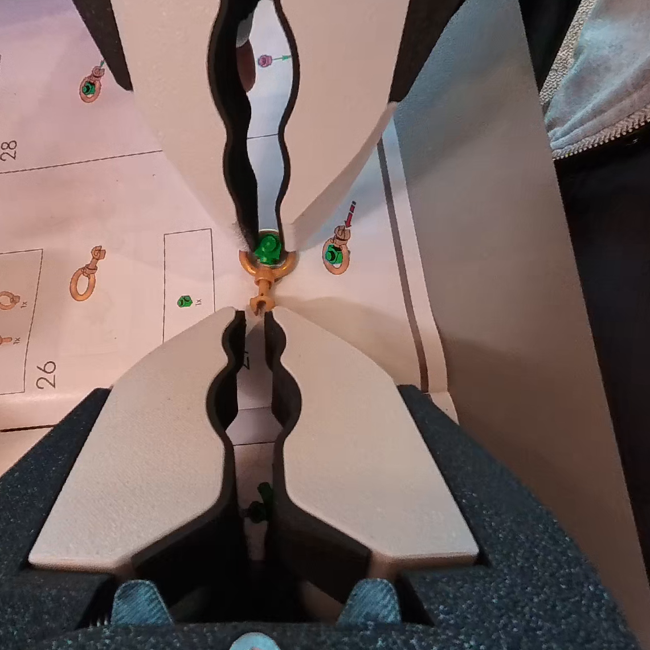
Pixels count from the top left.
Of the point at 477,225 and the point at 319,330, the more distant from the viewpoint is the point at 477,225.
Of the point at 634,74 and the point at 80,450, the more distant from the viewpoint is the point at 634,74.
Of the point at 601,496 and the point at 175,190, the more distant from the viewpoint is the point at 175,190.
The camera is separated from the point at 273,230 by sixteen centimetres.
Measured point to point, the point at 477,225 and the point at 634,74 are nine centimetres apart.
